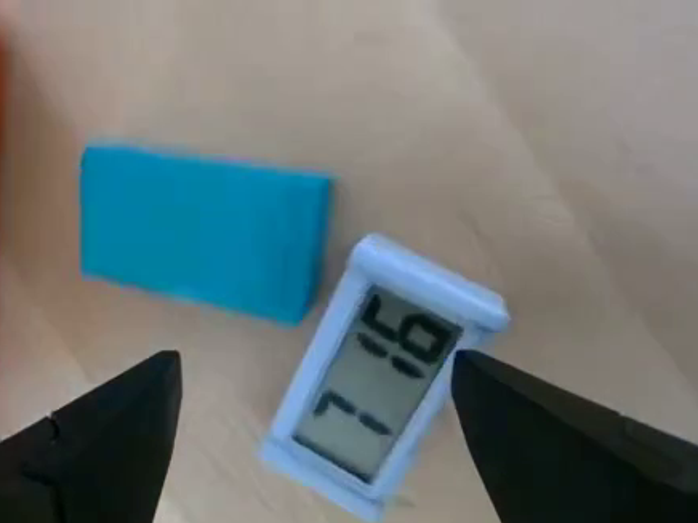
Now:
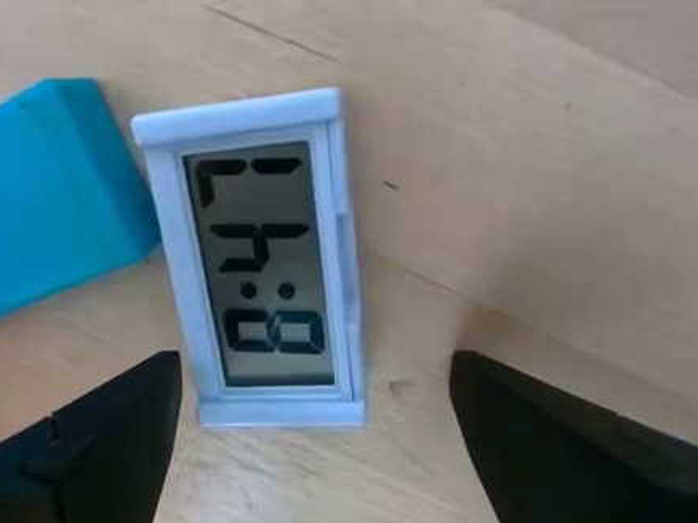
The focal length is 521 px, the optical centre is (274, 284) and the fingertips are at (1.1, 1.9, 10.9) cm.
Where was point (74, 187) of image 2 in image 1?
[284, 255]
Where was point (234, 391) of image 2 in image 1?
[294, 444]
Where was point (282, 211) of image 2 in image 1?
[413, 356]
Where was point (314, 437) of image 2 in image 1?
[321, 504]
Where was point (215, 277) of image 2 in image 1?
[337, 366]
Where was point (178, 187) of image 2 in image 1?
[356, 300]
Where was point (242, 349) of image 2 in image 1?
[319, 420]
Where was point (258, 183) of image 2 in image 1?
[410, 328]
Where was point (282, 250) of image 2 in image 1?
[395, 379]
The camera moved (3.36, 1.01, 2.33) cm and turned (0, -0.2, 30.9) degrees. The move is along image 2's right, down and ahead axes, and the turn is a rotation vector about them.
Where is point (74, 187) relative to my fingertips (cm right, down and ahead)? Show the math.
Same point in image 1: (284, 255)
Lens distortion: small
Corrected for the turn = (284, 255) rotated by (0, 0.2, -30.9) degrees = (269, 254)
Parallax in x = 269 - 74 = 195 px
Pixels from centre = 269 - 274 = -5 px
Depth = (focal length * move right - pixels from centre * move ahead) / parallax = (521 * 3.36 - (-5) * 2.33) / 195 = (1750.56 - (-11.65)) / 195 = 1762.21 / 195 = 9.0 cm
Right of the camera = (x - centre x) * depth / focal length = (74 - 274) * 9.0 / 521 = -3.5 cm
Down from the camera = (y - centre y) * depth / focal length = (187 - 284) * 9.0 / 521 = -1.7 cm
From the fingertips = (right, down, depth) - fingertips = (-3.5, -1.7, 9.0) - (1.1, 1.9, 10.9) = (-4.6, -3.6, -1.9) cm
Is that point where the fingertips would close? no
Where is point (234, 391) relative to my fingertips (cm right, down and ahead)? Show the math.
Same point in image 1: (294, 444)
Lens distortion: small
Corrected for the turn = (294, 444) rotated by (0, 0.2, -30.9) degrees = (375, 411)
Parallax in x = 375 - 234 = 141 px
Pixels from centre = 375 - 274 = 101 px
Depth = (focal length * move right - pixels from centre * move ahead) / parallax = (521 * 3.36 - 101 * 2.33) / 141 = (1750.56 - 235.33) / 141 = 1515.23 / 141 = 10.7 cm
Right of the camera = (x - centre x) * depth / focal length = (234 - 274) * 10.7 / 521 = -0.8 cm
Down from the camera = (y - centre y) * depth / focal length = (391 - 284) * 10.7 / 521 = 2.2 cm
From the fingertips = (right, down, depth) - fingertips = (-0.8, 2.2, 10.7) - (1.1, 1.9, 10.9) = (-1.9, 0.3, -0.2) cm
Is that point where the fingertips would close? yes
